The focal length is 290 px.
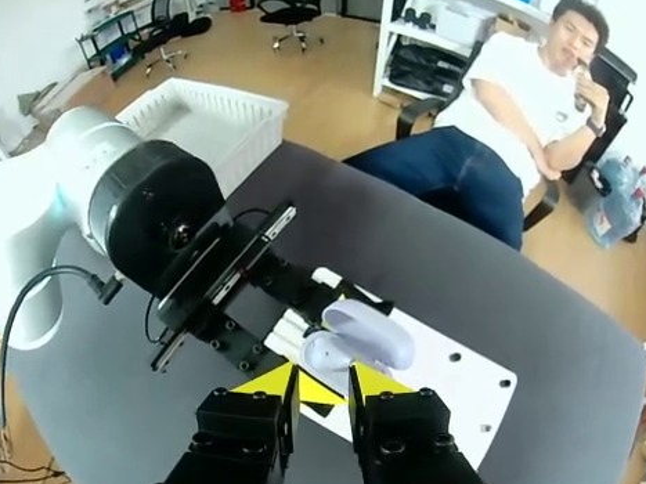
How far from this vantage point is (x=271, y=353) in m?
0.144

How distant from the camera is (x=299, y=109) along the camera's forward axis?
5.952 feet

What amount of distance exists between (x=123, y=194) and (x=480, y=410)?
1.246ft

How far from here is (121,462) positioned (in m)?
0.225

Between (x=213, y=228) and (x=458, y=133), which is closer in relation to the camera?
(x=213, y=228)

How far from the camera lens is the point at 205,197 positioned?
0.141m

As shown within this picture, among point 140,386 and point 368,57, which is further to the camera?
point 368,57

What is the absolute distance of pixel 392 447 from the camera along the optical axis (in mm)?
59

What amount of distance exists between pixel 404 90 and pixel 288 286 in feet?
6.365

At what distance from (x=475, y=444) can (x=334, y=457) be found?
16.5cm

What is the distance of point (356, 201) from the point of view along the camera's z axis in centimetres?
42.6

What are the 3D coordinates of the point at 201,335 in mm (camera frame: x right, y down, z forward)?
(-68, 51, 148)

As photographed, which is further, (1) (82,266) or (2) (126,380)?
(1) (82,266)

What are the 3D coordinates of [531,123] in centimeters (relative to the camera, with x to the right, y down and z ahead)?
(65.7, -39.3, 70.4)

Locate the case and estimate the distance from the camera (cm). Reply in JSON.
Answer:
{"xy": [358, 333], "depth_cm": 13.2}

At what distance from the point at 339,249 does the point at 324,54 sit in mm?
2589

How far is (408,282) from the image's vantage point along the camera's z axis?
35.8 cm

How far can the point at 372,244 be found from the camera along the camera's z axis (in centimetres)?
38.8
